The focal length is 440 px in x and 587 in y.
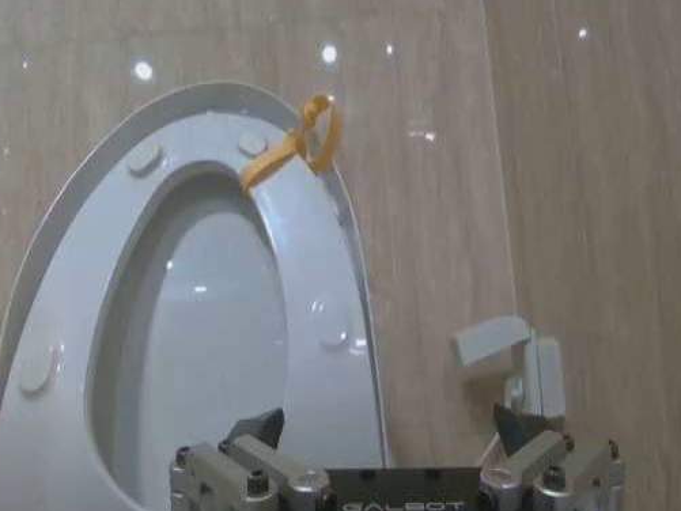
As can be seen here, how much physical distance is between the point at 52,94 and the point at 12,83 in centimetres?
7.5

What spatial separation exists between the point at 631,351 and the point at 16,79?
1.08m

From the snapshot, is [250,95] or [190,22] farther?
[190,22]

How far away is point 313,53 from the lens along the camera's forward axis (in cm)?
87.7

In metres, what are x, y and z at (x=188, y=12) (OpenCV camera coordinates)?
(-0.293, -0.351, 0.892)

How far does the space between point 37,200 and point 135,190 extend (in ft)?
1.40

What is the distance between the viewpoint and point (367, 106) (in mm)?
858

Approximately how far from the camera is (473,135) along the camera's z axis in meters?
0.84

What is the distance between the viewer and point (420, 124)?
84.9 cm

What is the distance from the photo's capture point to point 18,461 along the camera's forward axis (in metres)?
0.42

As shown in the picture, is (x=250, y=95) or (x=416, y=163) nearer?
(x=250, y=95)

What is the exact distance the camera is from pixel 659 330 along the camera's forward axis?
0.45 meters

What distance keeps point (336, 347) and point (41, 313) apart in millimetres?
319

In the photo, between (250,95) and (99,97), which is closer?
(250,95)

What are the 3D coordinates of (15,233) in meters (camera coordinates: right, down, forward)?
(-0.577, -0.028, 0.824)

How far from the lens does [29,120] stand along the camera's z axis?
0.86 metres

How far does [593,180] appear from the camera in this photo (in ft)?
1.85
